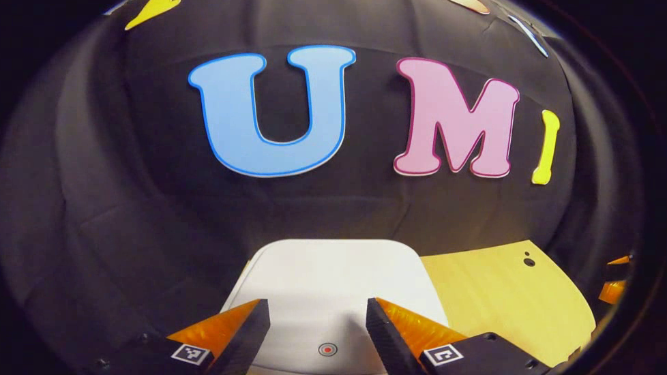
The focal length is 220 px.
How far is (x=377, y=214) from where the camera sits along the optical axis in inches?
21.69

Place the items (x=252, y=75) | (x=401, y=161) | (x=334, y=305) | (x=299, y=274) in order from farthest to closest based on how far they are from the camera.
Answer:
(x=401, y=161) → (x=252, y=75) → (x=299, y=274) → (x=334, y=305)

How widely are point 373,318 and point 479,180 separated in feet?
1.794

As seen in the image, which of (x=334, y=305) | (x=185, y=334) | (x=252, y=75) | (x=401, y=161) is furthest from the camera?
(x=401, y=161)

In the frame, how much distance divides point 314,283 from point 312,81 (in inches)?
15.66

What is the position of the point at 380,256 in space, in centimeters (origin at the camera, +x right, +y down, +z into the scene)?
(6.2, 9.7, 26.0)

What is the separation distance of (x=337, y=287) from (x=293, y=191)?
1.052 ft

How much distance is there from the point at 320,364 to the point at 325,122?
0.433 metres

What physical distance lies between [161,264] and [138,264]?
0.268 feet

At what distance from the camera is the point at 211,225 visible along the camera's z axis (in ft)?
1.681

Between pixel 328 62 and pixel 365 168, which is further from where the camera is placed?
pixel 365 168

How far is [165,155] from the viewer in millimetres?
410

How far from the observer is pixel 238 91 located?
374 millimetres

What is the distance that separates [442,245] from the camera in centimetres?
63.0

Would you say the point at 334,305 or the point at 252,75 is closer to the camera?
the point at 334,305

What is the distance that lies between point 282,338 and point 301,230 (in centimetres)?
41.3

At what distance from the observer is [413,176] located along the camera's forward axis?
0.498 m

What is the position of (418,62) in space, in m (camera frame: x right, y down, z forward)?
(0.186, -0.312, 0.374)

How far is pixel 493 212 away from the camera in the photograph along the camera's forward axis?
55.6 cm

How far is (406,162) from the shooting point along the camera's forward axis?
1.569ft

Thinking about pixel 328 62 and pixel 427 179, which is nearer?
pixel 328 62

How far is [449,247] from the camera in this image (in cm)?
63.7

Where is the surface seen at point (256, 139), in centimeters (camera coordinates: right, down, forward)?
(-15.6, -11.5, 41.9)
